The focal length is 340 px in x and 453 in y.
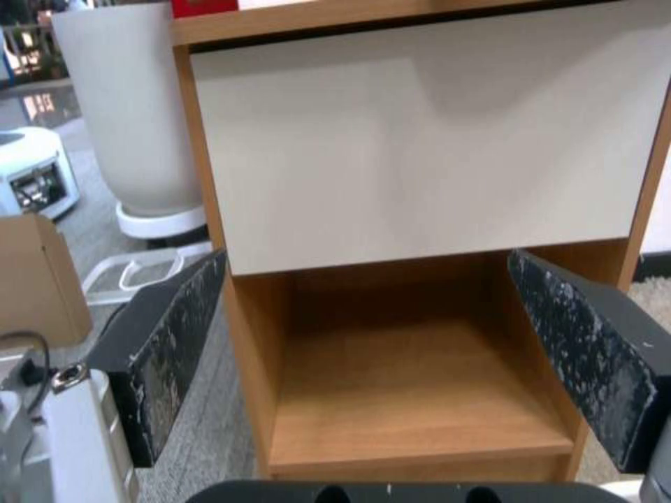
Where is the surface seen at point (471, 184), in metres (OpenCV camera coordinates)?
(0.112, -0.041, 0.280)

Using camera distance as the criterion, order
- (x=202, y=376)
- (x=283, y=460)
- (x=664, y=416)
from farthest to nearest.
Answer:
(x=202, y=376) > (x=283, y=460) > (x=664, y=416)

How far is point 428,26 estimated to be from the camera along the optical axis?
9.30 inches

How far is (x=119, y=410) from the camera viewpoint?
0.235ft

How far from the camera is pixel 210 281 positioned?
111mm

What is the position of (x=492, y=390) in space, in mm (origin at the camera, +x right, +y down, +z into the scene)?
(217, 145, 466)

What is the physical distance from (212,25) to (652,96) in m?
0.325

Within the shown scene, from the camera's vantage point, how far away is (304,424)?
455mm

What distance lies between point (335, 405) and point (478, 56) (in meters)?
0.366

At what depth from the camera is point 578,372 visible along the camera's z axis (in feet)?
0.296

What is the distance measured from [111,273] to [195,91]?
85.2cm

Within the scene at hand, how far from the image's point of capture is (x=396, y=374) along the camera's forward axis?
1.647ft

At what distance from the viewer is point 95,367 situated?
71mm

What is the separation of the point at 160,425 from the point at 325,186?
0.703ft

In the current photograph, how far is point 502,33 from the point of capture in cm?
23.8

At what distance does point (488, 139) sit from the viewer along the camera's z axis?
0.873ft

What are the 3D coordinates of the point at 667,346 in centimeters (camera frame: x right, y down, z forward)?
(7.4, 1.6, 7.5)

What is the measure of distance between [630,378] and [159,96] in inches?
37.36

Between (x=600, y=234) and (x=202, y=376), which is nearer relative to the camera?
(x=600, y=234)

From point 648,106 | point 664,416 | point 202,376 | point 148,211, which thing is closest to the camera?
point 664,416

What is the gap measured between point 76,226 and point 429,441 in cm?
134.4

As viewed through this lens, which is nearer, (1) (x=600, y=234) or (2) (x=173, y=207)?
(1) (x=600, y=234)

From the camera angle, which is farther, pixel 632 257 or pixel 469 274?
pixel 469 274
